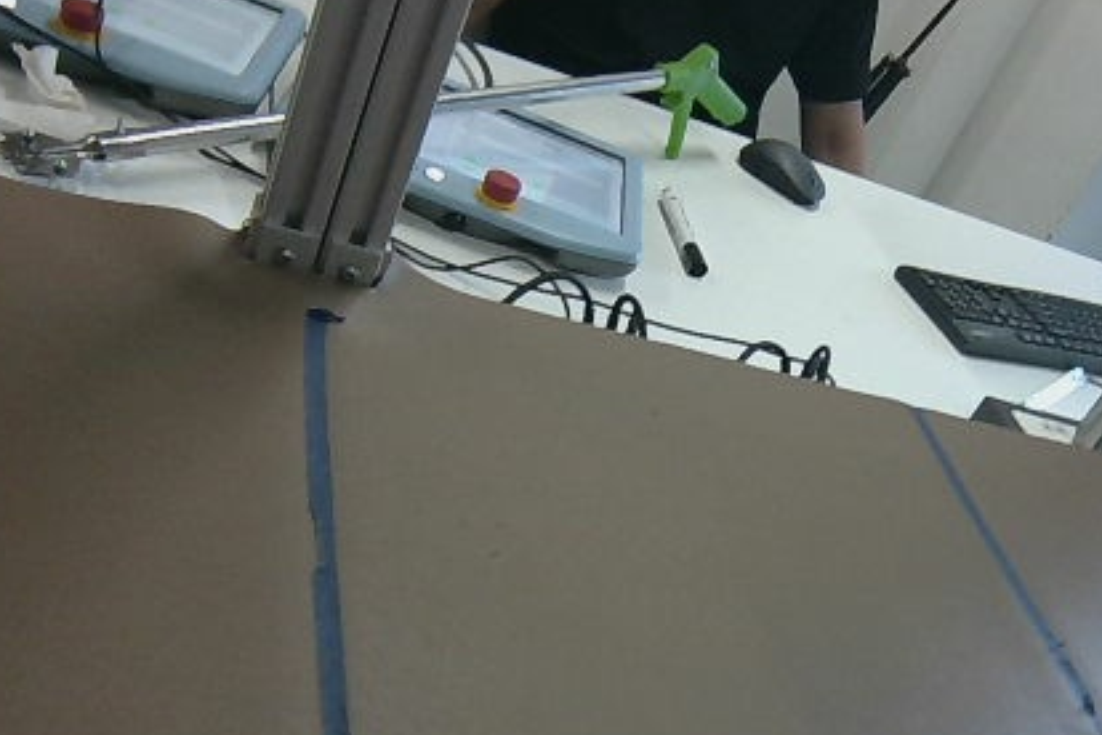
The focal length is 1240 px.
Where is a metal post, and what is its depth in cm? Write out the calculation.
Location: (373, 49)
Edges: (312, 22), (445, 67)
Apparent size = √((445 − 312)² + (67 − 22)²) = 140 px
Actual size ≈ 6.1 cm
Distance from the camera = focal length × actual size / apparent size = 1240 × 6.1 / 140 = 54.0 cm
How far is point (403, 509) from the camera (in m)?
0.54
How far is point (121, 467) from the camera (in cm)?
48.3
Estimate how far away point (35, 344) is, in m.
0.51
